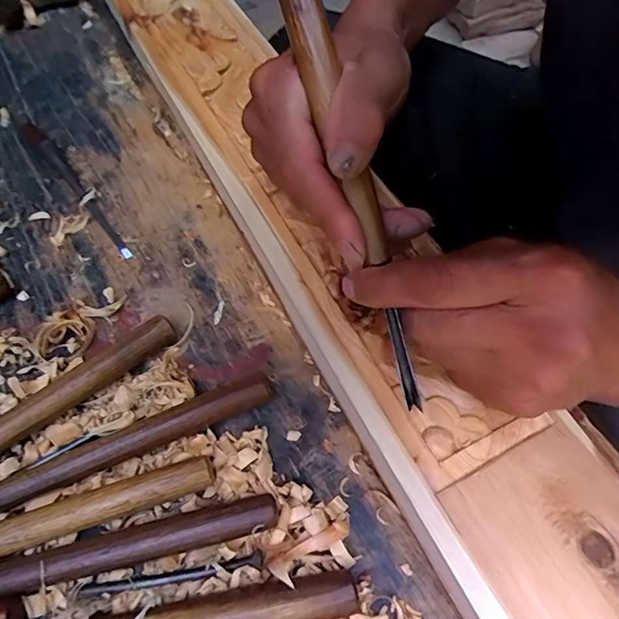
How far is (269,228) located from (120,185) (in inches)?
4.85

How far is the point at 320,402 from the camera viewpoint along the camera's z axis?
10.39 inches

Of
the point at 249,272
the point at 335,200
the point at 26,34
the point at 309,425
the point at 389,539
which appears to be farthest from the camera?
the point at 26,34

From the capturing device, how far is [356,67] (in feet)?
0.680

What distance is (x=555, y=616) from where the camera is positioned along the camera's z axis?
7.52 inches

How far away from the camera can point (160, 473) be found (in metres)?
0.227

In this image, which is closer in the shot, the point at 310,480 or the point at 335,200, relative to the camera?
the point at 335,200

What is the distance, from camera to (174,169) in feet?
1.142

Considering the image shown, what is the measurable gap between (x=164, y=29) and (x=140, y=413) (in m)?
0.317

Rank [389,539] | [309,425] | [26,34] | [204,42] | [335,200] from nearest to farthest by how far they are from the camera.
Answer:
1. [335,200]
2. [389,539]
3. [309,425]
4. [204,42]
5. [26,34]

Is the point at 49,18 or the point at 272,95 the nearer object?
the point at 272,95

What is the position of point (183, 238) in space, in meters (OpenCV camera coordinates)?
(-0.084, -0.048, 0.316)

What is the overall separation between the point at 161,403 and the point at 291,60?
7.34 inches

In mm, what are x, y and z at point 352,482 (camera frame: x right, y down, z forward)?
(22, 89, 243)

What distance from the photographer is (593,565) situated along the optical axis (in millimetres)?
203

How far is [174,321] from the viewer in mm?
282

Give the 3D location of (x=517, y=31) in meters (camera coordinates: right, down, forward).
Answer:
(0.556, -0.745, 1.263)

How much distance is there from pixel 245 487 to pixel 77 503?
7.8 cm

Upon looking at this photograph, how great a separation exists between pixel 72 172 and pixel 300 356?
8.33 inches

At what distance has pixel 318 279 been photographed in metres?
0.271

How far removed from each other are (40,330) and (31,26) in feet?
1.072

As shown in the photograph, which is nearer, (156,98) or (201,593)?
(201,593)

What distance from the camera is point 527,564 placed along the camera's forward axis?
20.2cm
